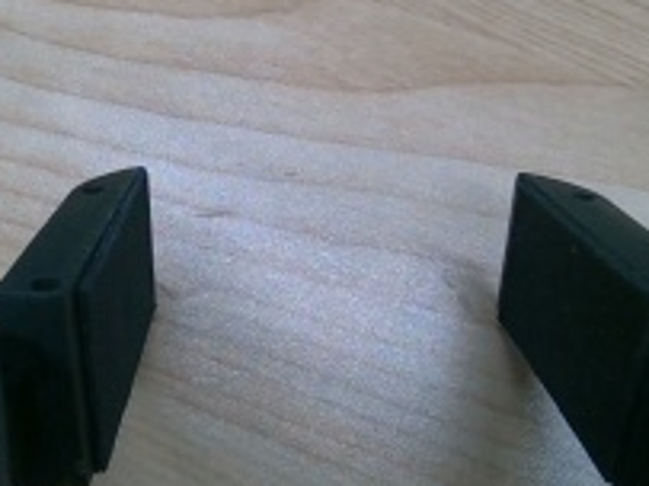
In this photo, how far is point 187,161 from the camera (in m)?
0.12

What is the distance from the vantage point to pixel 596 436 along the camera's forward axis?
0.257ft

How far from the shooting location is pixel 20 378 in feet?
0.21

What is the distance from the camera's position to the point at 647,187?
0.403 ft

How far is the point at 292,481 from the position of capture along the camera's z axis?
98mm

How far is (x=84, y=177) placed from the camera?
115mm

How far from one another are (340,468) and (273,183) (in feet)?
0.15

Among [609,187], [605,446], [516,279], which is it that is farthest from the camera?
[609,187]

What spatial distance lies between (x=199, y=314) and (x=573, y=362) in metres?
0.05

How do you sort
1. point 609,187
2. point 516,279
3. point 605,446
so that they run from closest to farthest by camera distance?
point 605,446, point 516,279, point 609,187

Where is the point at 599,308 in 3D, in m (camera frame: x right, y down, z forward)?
(0.029, 0.007, 0.077)

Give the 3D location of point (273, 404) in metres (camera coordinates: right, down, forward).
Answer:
(-0.008, 0.023, 0.102)

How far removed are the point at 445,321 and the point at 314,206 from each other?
28mm

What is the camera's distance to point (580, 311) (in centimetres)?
8.0

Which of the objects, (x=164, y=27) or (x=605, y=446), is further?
(x=164, y=27)

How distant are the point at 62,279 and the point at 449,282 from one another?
6.5 cm

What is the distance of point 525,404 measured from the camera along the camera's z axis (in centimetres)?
10.5

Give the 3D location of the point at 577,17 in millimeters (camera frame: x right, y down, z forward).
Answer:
(50, -45, 139)

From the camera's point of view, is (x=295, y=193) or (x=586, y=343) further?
(x=295, y=193)

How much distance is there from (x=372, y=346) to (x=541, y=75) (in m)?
0.06

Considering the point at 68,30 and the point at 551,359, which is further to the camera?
the point at 68,30

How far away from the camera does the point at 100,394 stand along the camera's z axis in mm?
68
